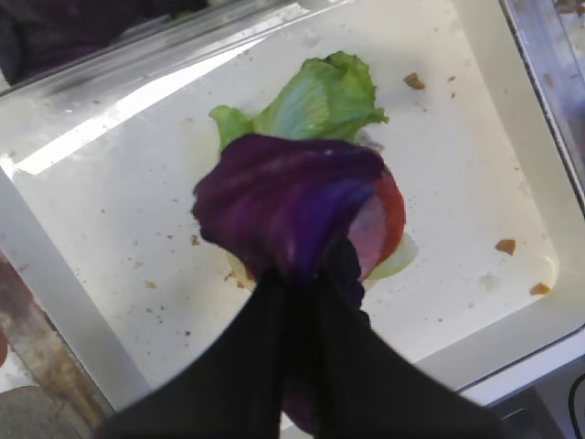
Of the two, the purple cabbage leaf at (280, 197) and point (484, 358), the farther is point (484, 358).
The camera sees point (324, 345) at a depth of 3 inches.
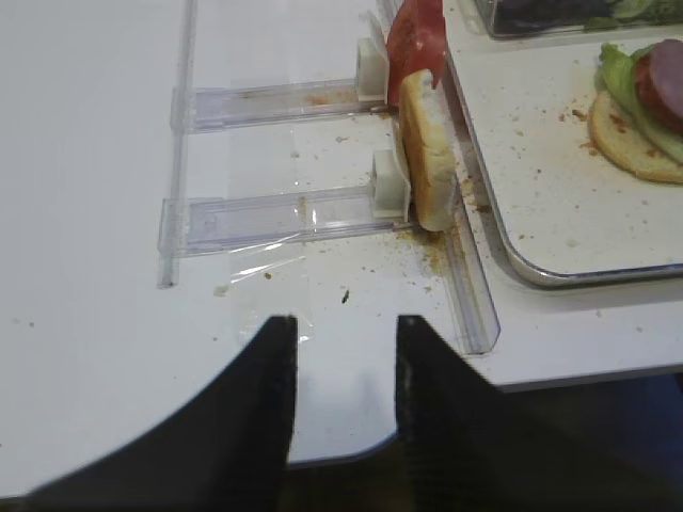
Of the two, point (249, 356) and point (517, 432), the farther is point (249, 356).
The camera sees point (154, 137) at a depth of 15 inches.
